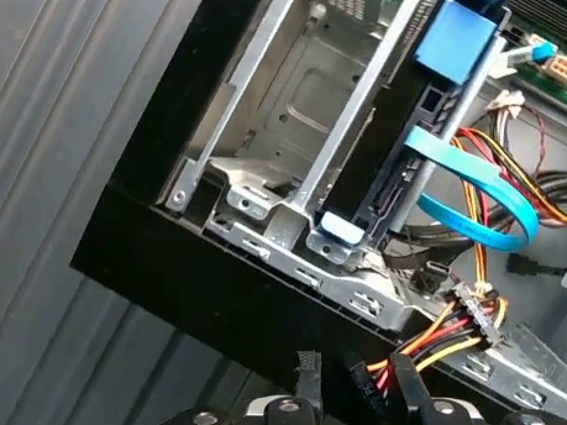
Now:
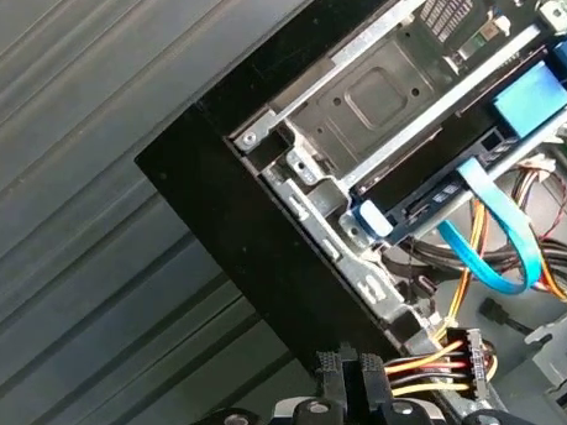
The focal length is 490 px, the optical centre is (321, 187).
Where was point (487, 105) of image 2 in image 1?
[412, 65]
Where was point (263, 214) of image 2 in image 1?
[222, 269]
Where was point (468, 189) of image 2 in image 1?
[427, 159]
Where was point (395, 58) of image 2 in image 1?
[324, 53]
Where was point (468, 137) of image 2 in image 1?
[406, 106]
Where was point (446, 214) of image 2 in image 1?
[417, 193]
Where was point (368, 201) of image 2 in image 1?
[328, 213]
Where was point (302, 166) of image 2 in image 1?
[246, 202]
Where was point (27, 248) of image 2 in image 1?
[42, 380]
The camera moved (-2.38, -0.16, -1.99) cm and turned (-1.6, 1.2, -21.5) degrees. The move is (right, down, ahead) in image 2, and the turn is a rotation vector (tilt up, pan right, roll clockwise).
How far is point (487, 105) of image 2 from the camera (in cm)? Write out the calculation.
Same point in image 1: (412, 65)
Lens distortion: small
Corrected for the turn = (412, 65) rotated by (1.6, -1.2, 21.5) degrees = (443, 91)
Parallax in x = 443 − 487 = -44 px
Pixels from centre = 443 − 321 = 122 px
Depth = (focal length × move right − pixels from centre × move ahead) ÷ parallax = (490 × (-2.38) − 122 × (-1.99)) ÷ (-44) = (-1166.2 − (-242.78)) ÷ (-44) = -923.42 ÷ (-44) = 21.0 cm
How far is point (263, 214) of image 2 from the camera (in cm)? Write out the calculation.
Same point in image 1: (222, 269)
Lens distortion: small
Corrected for the turn = (222, 269) rotated by (1.6, -1.2, 21.5) degrees = (191, 212)
Parallax in x = 191 − 263 = -72 px
Pixels from centre = 191 − 321 = -130 px
Depth = (focal length × move right − pixels from centre × move ahead) ÷ parallax = (490 × (-2.38) − (-130) × (-1.99)) ÷ (-72) = (-1166.2 − 258.7) ÷ (-72) = -1424.9 ÷ (-72) = 19.8 cm
